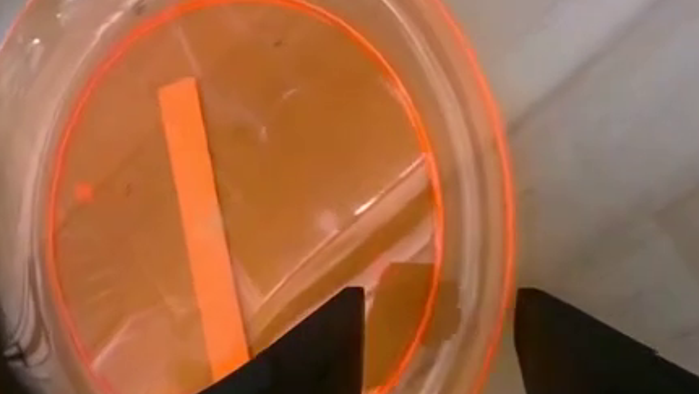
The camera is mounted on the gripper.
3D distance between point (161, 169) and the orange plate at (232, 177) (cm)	2.6
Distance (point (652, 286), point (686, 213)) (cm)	1.6
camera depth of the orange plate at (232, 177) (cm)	14.7
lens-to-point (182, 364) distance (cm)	15.1
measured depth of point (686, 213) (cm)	9.9
